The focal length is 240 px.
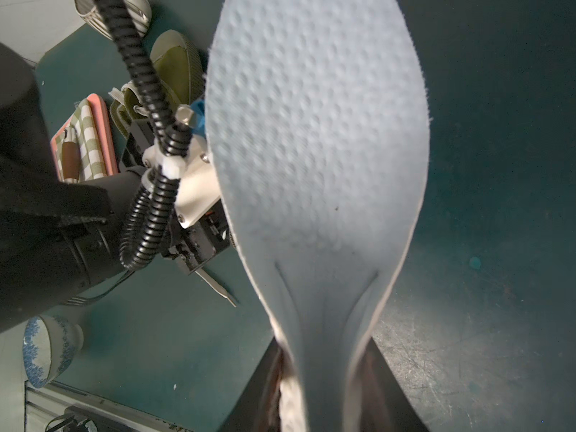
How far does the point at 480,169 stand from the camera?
208 mm

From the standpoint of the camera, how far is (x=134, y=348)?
17.53 inches

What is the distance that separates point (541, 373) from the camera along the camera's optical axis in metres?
0.179

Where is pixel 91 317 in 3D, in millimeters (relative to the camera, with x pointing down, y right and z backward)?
(185, -382, -521)

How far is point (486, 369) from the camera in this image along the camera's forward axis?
0.649ft

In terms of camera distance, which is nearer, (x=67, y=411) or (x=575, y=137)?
(x=575, y=137)

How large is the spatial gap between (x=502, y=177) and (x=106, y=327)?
2.114ft

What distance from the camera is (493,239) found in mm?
200

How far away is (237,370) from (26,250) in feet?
0.880

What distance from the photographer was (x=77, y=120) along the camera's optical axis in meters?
0.560

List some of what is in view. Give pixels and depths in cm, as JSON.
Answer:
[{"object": "light-blue insole", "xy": [316, 149], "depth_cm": 7.9}]

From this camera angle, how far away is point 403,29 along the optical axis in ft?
0.240

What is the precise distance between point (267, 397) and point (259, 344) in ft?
0.884

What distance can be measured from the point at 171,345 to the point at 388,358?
0.326 metres

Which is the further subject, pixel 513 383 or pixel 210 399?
pixel 210 399

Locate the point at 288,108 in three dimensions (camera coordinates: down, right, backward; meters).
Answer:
(-0.032, 0.001, -0.077)

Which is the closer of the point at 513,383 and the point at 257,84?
the point at 257,84

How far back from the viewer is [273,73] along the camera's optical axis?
0.075 m
